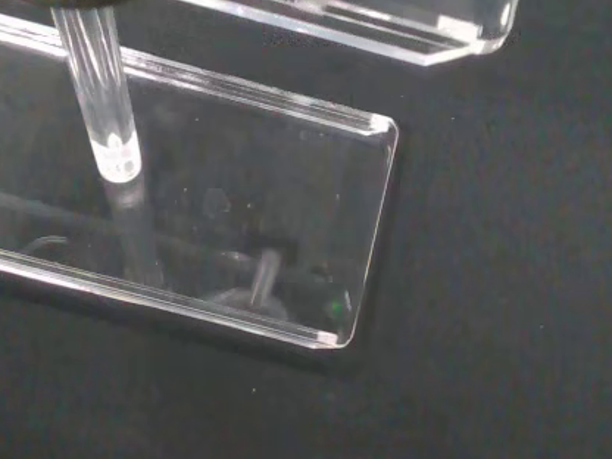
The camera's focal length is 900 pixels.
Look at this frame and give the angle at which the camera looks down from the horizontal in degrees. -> 68 degrees
